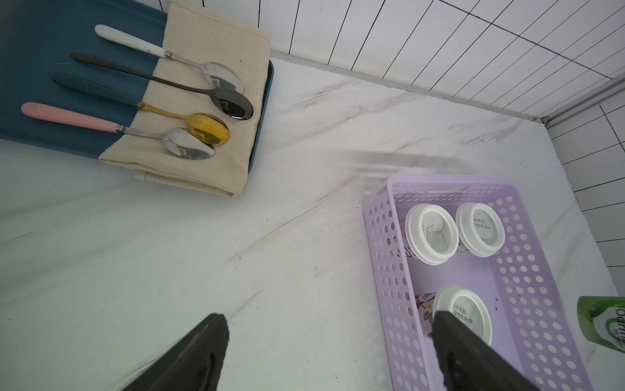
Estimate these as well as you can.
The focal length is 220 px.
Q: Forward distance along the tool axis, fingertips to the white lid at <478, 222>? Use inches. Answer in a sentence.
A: The along-axis distance from the fingertips to the white lid at <478, 222> works out to 7.9 inches.
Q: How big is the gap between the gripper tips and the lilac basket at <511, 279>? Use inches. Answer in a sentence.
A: The lilac basket at <511, 279> lies roughly 16.3 inches from the fingertips.
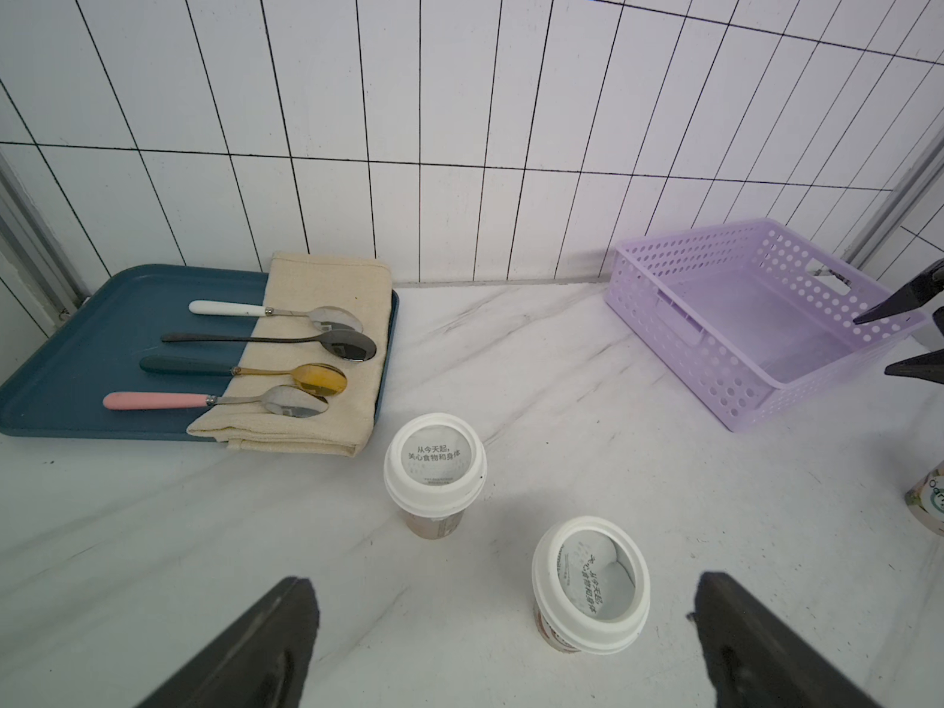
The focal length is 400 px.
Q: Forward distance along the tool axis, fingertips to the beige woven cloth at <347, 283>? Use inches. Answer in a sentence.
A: The along-axis distance from the fingertips to the beige woven cloth at <347, 283> works out to 15.5 inches.
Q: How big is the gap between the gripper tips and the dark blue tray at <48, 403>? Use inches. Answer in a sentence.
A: The dark blue tray at <48, 403> lies roughly 17.7 inches from the fingertips.
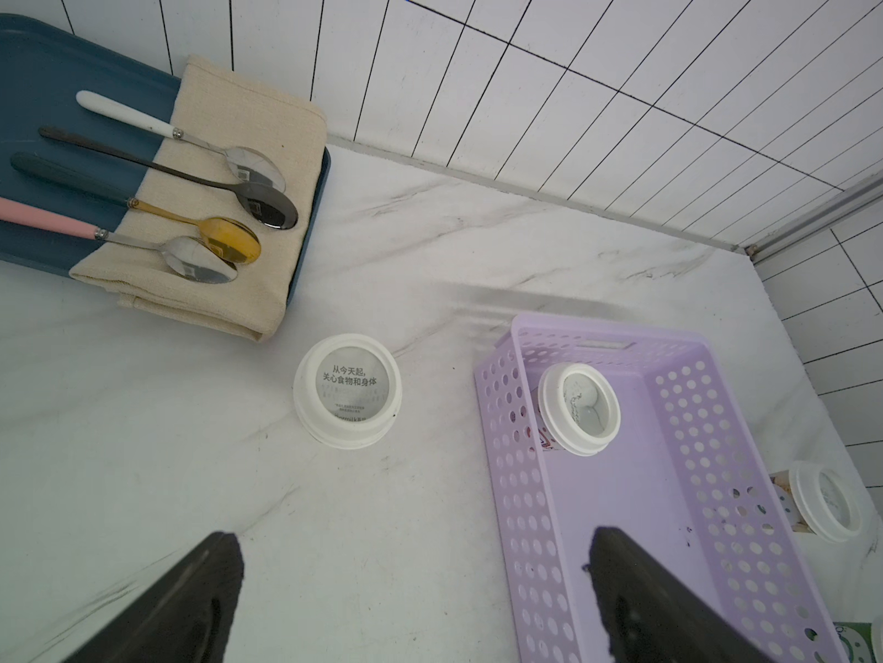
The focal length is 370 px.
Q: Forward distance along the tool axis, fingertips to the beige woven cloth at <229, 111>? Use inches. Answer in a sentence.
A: The along-axis distance from the fingertips to the beige woven cloth at <229, 111> works out to 13.6 inches.
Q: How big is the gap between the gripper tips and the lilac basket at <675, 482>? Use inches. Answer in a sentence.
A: The lilac basket at <675, 482> lies roughly 17.5 inches from the fingertips.
